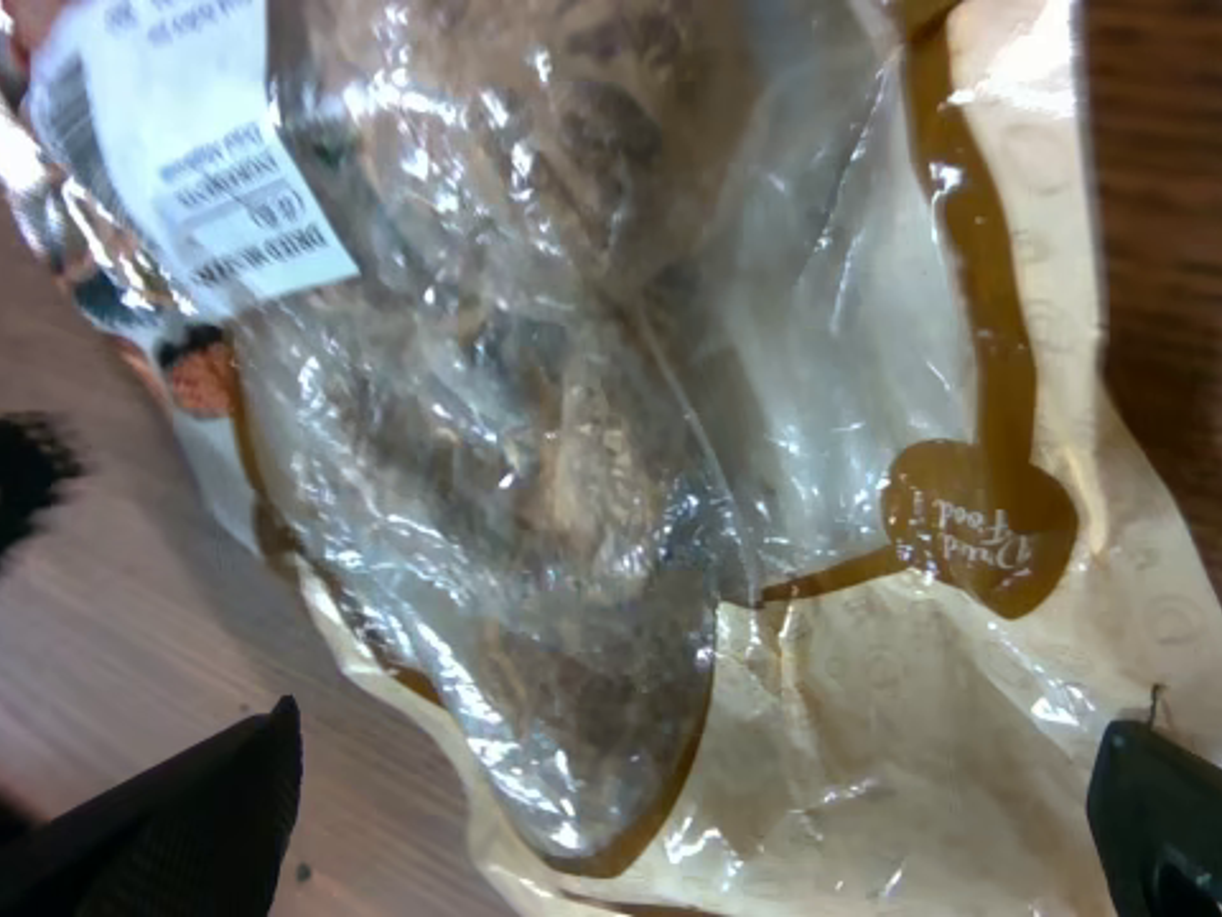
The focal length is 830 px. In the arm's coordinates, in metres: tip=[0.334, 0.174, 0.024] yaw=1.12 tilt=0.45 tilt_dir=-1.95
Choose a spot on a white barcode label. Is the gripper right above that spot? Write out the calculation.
White barcode label: at (151, 118)
Where the gripper would land: (759, 657)
Offset right in the image ≈ -0.073 m
Offset up in the image ≈ 0.066 m
Image right, in the arm's axes = (cos(yaw), sin(yaw)) = (cos(1.12), sin(1.12)) = (0.436, 0.900)
Image up, in the arm's axes = (-sin(yaw), cos(yaw)) = (-0.900, 0.436)
Move = offset right × image right + offset up × image up = -0.073 × (0.436, 0.900) + 0.066 × (-0.900, 0.436) = (-0.091, -0.037) m
Goal = tip + move = (0.334, 0.174) + (-0.091, -0.037) = (0.243, 0.137) m
Length of the move = √((-0.091)² + (-0.037)²) = 0.098 m
Lined up (within 0.02 m)? 0.098 ≥ 0.02, so no
